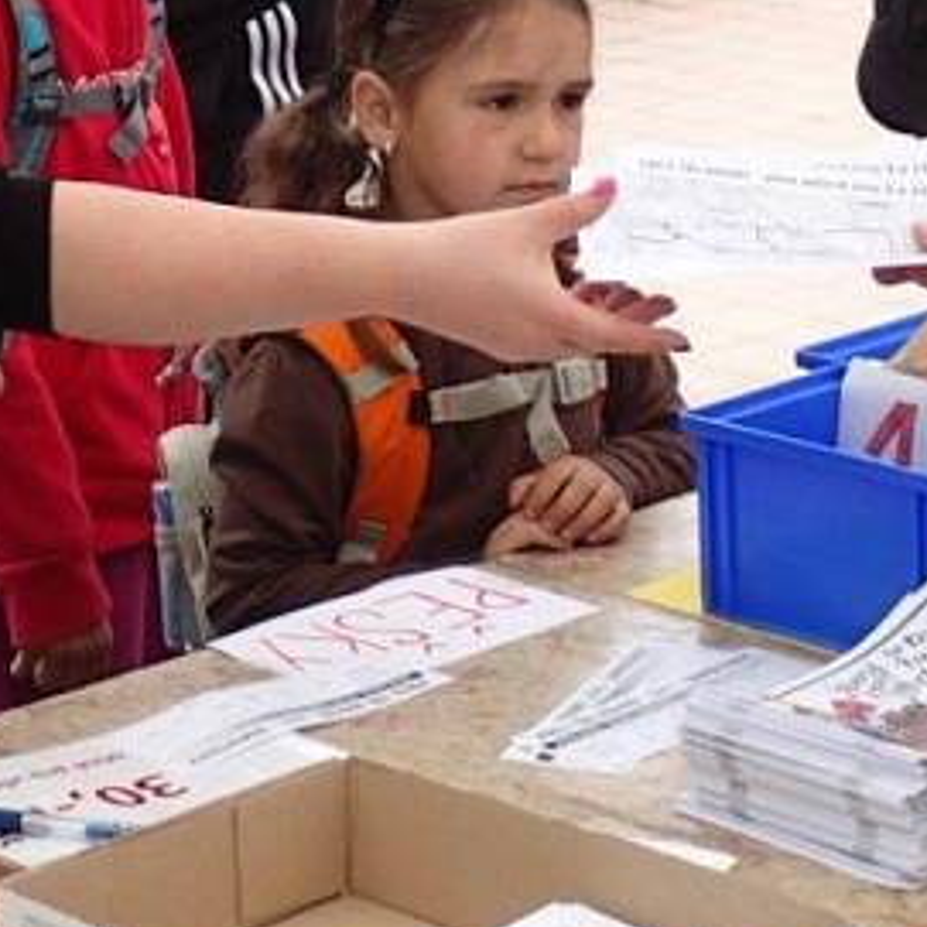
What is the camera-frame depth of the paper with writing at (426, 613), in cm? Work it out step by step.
Opposite edges: (220, 654), (581, 599)
True size across the view ≈ 28.9 cm
Apparent size = sqrt((581 - 220)^2 + (654 - 599)^2) = 365 px
Focal length ≈ 3400 px
Depth = focal length * true size / apparent size = 3400 * 28.9 / 365 = 269.2 cm
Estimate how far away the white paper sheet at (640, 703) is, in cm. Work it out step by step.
Opposite edges: (503, 757), (813, 663)
True size across the view ≈ 23.9 cm
Apparent size = sqrt((813 - 503)^2 + (757 - 663)^2) = 324 px
Depth = focal length * true size / apparent size = 3400 * 23.9 / 324 = 250.8 cm
